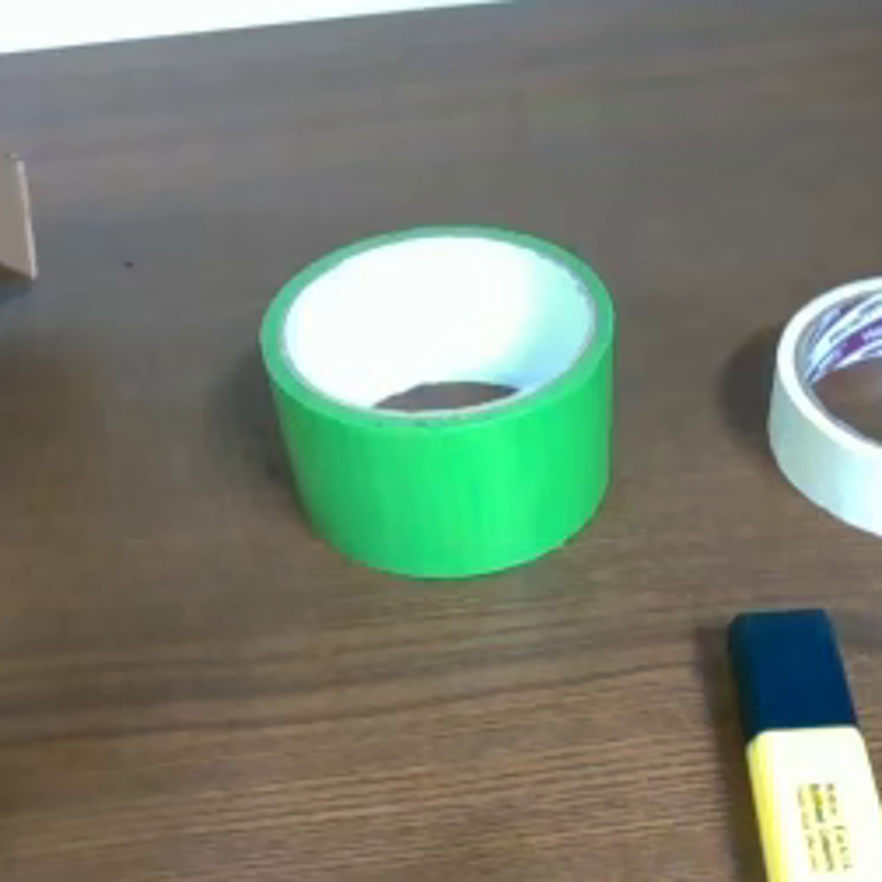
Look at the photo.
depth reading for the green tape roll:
27.7 cm
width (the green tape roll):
8.2 cm
